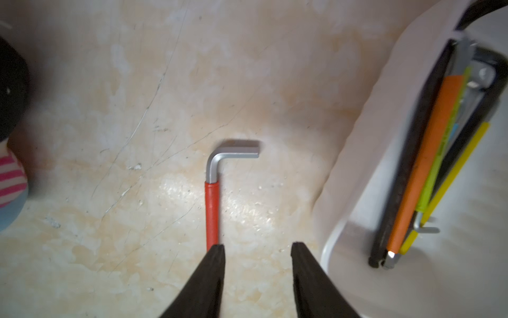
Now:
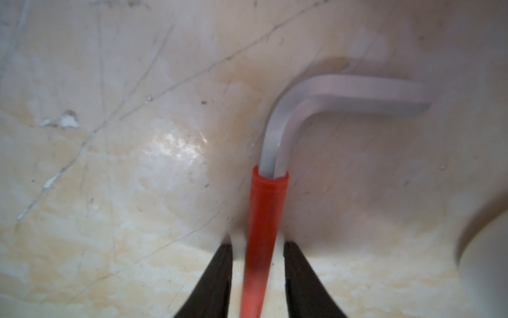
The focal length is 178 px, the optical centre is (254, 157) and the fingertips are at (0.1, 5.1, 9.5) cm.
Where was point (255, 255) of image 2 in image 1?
[209, 227]
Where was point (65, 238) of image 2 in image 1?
[123, 223]
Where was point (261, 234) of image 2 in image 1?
[210, 210]
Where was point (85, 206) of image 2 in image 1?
[136, 204]
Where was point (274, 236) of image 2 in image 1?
[216, 213]
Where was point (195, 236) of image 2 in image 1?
[183, 218]
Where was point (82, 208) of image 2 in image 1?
[134, 205]
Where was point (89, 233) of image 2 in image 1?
[135, 219]
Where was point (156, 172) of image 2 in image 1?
[168, 186]
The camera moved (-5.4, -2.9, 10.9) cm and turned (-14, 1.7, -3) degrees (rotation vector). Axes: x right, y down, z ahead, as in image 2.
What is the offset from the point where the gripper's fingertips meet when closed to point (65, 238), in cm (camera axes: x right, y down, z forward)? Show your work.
Match in image 1: (123, 223)
Lens distortion: small
Without the rotation = (123, 223) rotated by (14, -1.7, 3) degrees = (120, 171)
Shift in y = 171 - 238 = -67 px
Pixels from centre = 171 - 157 = 14 px
Depth = (focal length × move down - pixels from centre × move ahead) / shift = (178 × (-2.9) - 14 × 10.9) / (-67) = (-516.2 - 152.6) / (-67) = -668.8 / (-67) = 10.0 cm
Right of the camera ≈ -10.6 cm
Down from the camera ≈ 4.3 cm
Offset = (right, down, depth) - fingertips = (-10.6, 4.3, 10.0) - (0.1, 5.1, 9.5) = (-10.7, -0.8, 0.5) cm
If I closed now, would that point be between the fingertips? no
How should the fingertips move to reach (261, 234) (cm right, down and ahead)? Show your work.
Match in image 1: (210, 210)
Lens distortion: small
Without the rotation = (210, 210) rotated by (14, -1.7, 3) degrees = (205, 163)
Shift in y = 163 - 234 = -71 px
Pixels from centre = 163 - 157 = 6 px
Depth = (focal length × move down - pixels from centre × move ahead) / shift = (178 × (-2.9) - 6 × 10.9) / (-71) = (-516.2 - 65.4) / (-71) = -581.6 / (-71) = 8.2 cm
Right of the camera ≈ 0.4 cm
Down from the camera ≈ 3.3 cm
Offset = (right, down, depth) - fingertips = (0.4, 3.3, 8.2) - (0.1, 5.1, 9.5) = (0.3, -1.8, -1.3) cm
If I closed now, would that point be between the fingertips? no
